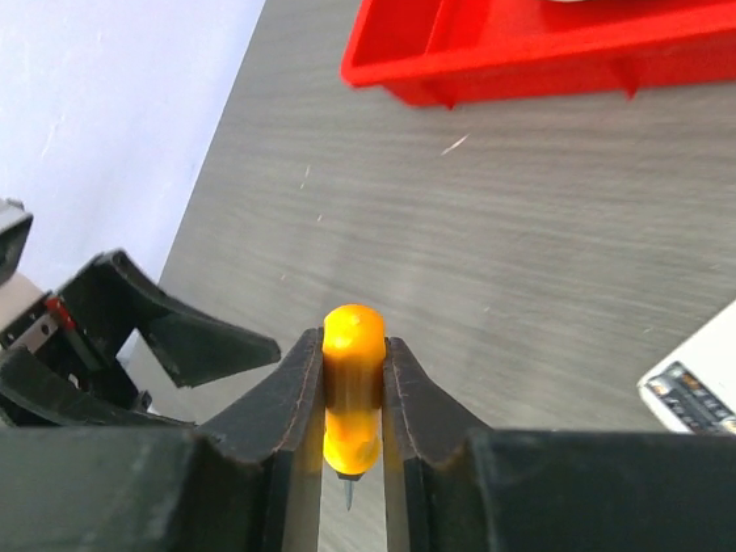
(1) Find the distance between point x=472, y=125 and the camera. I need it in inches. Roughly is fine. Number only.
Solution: 17
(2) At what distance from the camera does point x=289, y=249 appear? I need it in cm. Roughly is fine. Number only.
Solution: 54
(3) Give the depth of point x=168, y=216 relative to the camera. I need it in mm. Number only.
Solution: 753
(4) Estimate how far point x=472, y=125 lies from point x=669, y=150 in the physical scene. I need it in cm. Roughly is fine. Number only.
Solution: 15
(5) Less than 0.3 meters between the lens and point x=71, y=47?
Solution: Nope
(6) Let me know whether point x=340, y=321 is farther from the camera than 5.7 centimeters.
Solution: Yep
